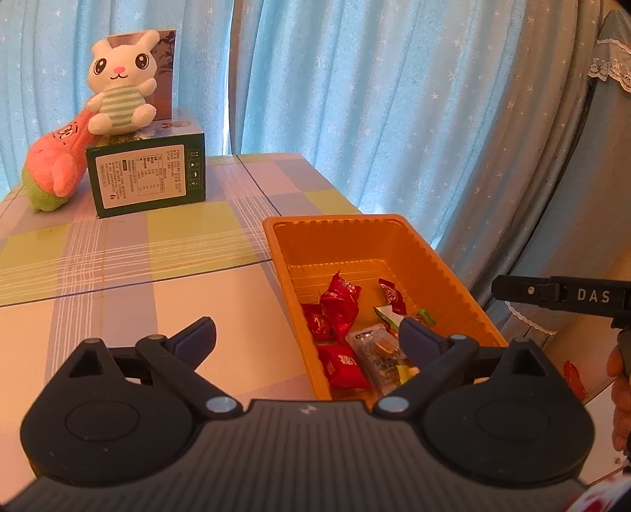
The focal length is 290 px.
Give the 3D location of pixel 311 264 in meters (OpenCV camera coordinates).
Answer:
(0.004, 0.022, 0.413)

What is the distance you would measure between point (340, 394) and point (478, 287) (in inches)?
49.30

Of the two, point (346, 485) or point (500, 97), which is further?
point (500, 97)

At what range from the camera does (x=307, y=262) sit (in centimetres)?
40.9

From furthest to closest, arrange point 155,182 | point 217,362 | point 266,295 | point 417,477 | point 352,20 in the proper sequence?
point 352,20, point 155,182, point 266,295, point 217,362, point 417,477

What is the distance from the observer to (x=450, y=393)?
0.198 feet

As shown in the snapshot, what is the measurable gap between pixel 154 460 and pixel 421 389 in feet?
0.206

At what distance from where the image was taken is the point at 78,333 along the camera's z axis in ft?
0.828

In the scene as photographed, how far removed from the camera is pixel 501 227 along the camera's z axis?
1.024m

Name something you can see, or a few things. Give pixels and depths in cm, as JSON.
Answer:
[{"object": "orange tray", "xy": [450, 277], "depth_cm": 33.8}]

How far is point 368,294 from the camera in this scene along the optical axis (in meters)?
0.388

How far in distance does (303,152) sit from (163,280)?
0.584 metres

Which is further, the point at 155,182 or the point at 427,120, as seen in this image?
the point at 427,120

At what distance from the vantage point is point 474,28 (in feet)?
1.936

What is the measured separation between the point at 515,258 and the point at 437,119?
71.9 cm

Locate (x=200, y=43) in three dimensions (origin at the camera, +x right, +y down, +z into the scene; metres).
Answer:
(-0.248, -0.470, 0.524)

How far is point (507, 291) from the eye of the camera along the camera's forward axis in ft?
0.629

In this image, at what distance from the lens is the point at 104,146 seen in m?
0.358
